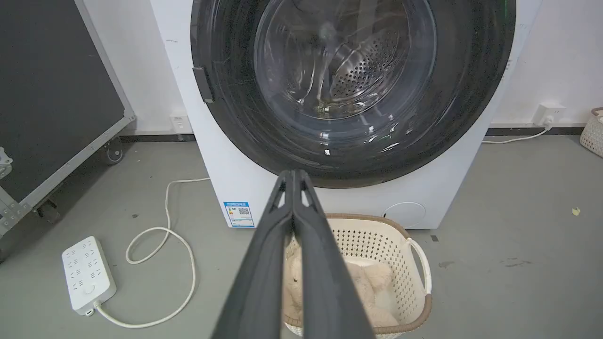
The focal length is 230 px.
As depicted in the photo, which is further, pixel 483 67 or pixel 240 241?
pixel 240 241

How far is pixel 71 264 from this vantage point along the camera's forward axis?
0.635 metres

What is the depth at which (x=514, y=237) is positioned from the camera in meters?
0.644

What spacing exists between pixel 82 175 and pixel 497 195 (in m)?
1.706

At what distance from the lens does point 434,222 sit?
634 millimetres

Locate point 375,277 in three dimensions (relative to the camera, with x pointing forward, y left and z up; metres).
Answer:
(0.511, -0.169, -0.254)

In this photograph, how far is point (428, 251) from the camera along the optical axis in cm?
63.1

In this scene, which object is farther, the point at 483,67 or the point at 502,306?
the point at 502,306

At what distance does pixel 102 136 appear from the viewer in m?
0.949

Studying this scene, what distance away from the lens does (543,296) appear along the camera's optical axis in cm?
51.3

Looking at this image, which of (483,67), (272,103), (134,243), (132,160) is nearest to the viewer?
(483,67)

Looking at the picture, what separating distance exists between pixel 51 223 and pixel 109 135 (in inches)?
15.62

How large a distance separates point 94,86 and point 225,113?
0.865 m

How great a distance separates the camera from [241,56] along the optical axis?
396 millimetres

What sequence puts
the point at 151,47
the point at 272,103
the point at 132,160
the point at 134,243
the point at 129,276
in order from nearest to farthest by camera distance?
the point at 272,103, the point at 129,276, the point at 134,243, the point at 151,47, the point at 132,160

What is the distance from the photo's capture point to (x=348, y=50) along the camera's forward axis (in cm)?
41.9

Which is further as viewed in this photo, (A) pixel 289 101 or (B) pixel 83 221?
(B) pixel 83 221

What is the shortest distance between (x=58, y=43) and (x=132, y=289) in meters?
0.862

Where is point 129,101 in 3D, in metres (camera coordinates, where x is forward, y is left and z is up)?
(1.076, 0.809, 0.300)

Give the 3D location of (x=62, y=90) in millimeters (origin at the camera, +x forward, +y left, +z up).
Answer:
(770, 836, 263)

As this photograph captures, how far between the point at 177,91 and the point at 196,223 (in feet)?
2.052

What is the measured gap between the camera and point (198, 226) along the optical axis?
747 millimetres

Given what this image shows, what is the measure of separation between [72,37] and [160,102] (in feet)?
1.233
